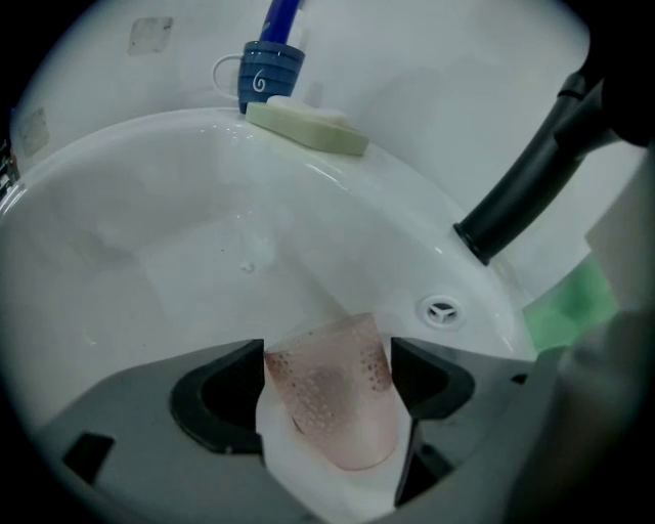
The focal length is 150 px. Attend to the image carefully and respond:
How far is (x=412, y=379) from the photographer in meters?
0.067

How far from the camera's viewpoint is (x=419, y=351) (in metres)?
0.070

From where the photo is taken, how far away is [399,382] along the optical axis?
3.14 inches

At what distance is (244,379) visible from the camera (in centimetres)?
6.2

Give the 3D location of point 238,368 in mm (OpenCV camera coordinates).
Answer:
(-44, 53, 60)

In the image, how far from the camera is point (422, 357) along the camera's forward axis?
0.063 metres

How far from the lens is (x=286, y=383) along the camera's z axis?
0.082 metres

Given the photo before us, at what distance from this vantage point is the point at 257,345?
8.3 centimetres

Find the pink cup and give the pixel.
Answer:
(333, 394)

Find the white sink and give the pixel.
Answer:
(154, 275)

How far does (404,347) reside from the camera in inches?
3.12

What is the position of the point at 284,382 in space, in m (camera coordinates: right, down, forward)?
(-0.029, 0.078, 0.082)
